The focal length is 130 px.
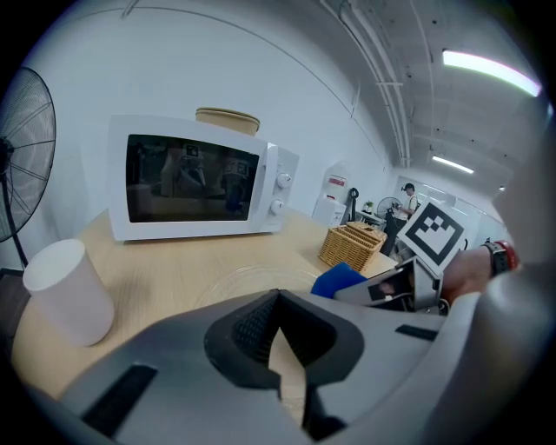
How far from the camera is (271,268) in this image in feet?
0.882

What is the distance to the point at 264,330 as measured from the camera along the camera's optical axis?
7.8cm

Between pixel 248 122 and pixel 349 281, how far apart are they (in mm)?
386

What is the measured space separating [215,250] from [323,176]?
1649 mm

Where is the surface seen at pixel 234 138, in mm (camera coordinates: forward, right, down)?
(241, -89, -179)

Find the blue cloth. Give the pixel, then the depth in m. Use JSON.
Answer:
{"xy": [338, 281], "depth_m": 0.178}

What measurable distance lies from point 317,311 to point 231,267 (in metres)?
0.210

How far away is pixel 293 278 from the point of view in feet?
0.830

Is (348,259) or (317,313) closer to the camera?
(317,313)

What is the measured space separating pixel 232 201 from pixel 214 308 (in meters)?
0.262

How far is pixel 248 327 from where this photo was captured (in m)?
0.064

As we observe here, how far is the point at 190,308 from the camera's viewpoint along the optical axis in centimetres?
13.9

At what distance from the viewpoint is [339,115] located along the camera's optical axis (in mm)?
1311

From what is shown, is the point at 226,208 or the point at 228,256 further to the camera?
the point at 226,208

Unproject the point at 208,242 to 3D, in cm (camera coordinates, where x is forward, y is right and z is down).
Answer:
(29.8, -16.7, 4.5)

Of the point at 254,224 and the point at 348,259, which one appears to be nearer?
the point at 348,259

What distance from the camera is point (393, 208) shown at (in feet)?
10.553

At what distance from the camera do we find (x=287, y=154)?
1.056 feet
